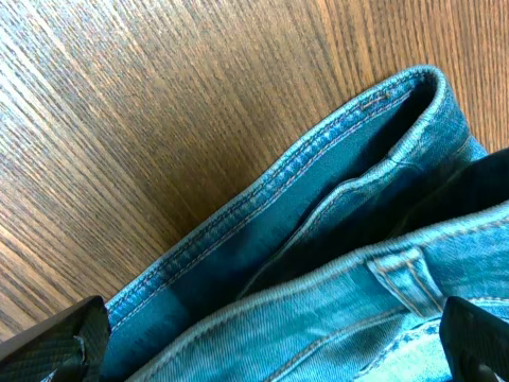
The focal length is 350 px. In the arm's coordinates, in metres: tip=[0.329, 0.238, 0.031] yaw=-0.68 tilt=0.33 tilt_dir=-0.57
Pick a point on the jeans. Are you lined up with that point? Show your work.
Jeans: pixel (388, 222)
Going straight down, the gripper lands at: (271, 307)
Gap right in the picture: about 0.055 m
Gap up in the picture: about 0.005 m
Picture right, in the arm's axes = (cos(yaw), sin(yaw)) = (cos(-0.68), sin(-0.68)) = (0.778, -0.629)
Picture up, in the arm's axes = (-sin(yaw), cos(yaw)) = (0.629, 0.778)
Move = gap right * picture right + gap up * picture up = 0.055 * (0.778, -0.629) + 0.005 * (0.629, 0.778) = (0.046, -0.031) m
Goal = tip + move = (0.329, 0.238) + (0.046, -0.031) = (0.375, 0.207) m
Length of the move = sqrt(0.046^2 + (-0.031)^2) = 0.055 m
Lined up (within 0.02 m)? 0.055 >= 0.02, so no
